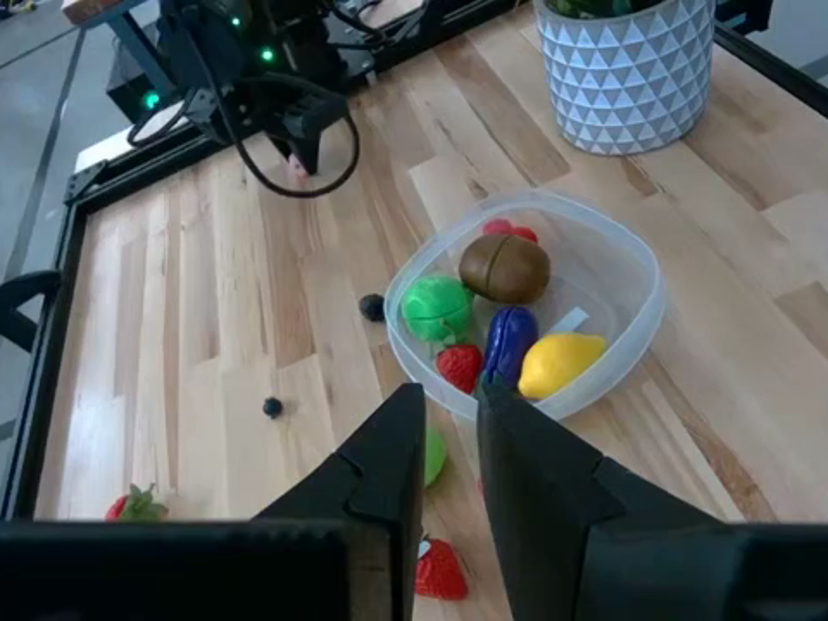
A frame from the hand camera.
(1) Which item is closer to the fingertips of the robot's gripper, the white pot near (630,62) or the yellow lemon near (564,354)?
Solution: The yellow lemon.
(2) Is the container near (606,287) located left or right of the gripper in the camera view?
Solution: Right.
